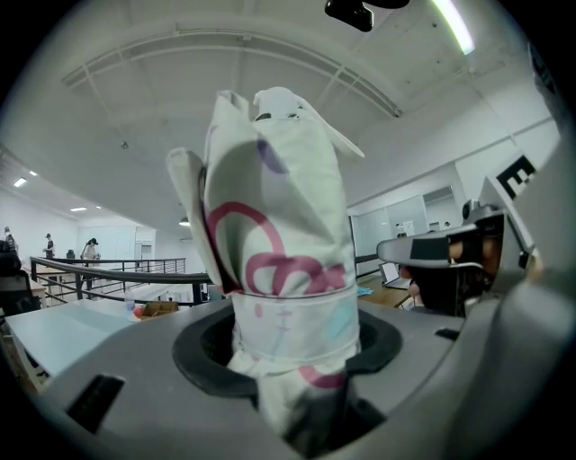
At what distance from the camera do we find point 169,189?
11.234 ft

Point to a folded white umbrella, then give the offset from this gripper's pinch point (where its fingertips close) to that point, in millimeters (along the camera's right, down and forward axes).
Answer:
(279, 234), offset (-12, -51, -52)

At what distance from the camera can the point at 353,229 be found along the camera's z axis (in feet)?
17.528

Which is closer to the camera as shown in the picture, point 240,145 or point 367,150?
point 240,145

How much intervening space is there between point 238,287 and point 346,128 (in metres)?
3.739

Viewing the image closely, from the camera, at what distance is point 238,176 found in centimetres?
5.7

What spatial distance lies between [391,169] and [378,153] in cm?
50.0

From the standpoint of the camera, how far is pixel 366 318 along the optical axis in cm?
6.8

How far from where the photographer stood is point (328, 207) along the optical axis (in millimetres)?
62

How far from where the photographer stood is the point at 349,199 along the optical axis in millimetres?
3401

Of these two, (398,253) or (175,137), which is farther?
(175,137)

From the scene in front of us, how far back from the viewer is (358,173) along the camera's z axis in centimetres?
304.5

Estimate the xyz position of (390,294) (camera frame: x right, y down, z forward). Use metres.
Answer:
(0.884, 0.562, 0.951)

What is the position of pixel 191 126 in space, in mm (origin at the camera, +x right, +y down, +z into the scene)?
(-1958, -2101, 1997)

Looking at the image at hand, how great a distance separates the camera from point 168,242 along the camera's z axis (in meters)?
5.295

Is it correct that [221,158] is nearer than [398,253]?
Yes

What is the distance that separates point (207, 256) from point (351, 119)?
11.853 ft

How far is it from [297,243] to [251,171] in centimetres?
3.8
